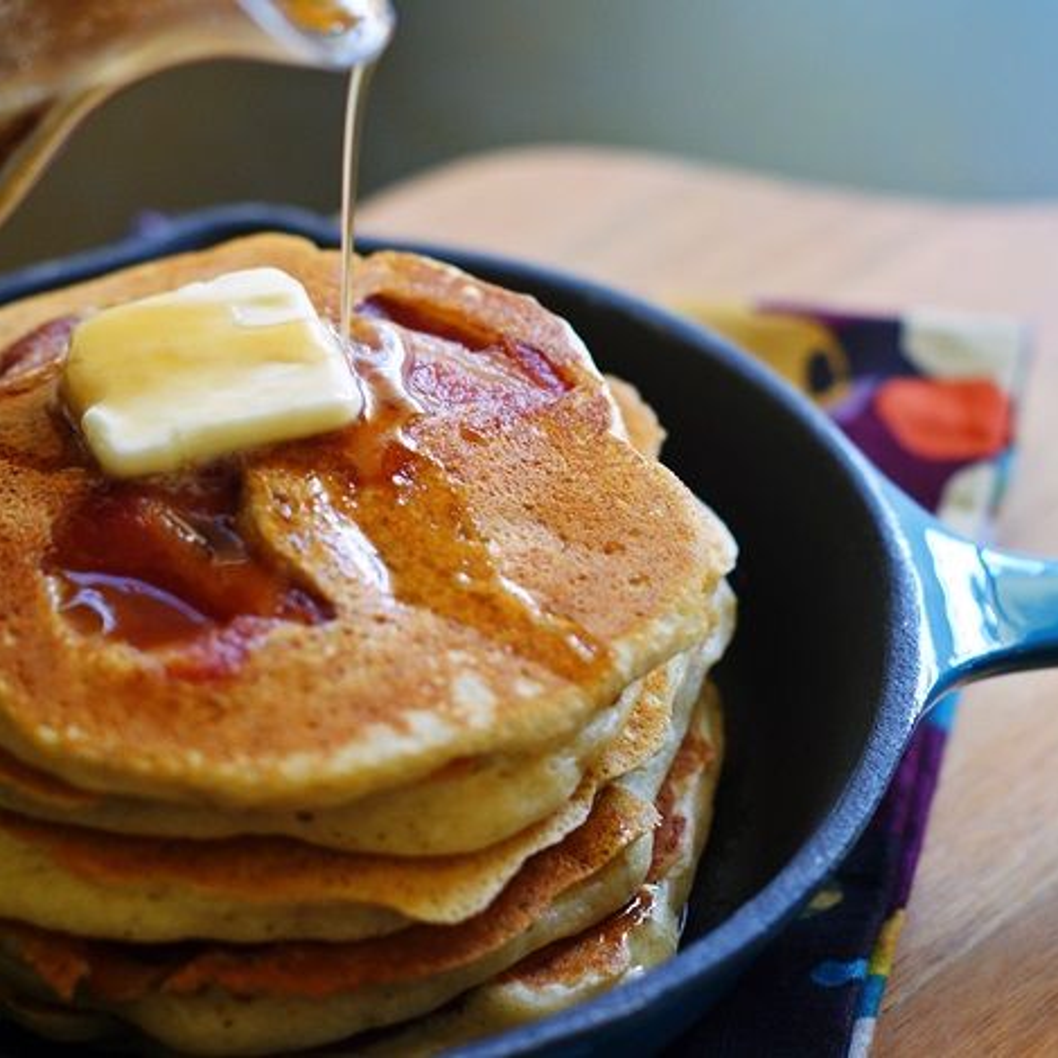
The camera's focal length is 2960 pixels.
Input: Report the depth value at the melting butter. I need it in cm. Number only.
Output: 35.0
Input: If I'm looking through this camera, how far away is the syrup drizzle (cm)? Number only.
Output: 37.3
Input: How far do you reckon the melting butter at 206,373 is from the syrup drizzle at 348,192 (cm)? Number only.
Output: 3.7
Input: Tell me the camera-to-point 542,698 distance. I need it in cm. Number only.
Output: 32.5
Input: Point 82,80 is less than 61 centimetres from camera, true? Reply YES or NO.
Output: YES
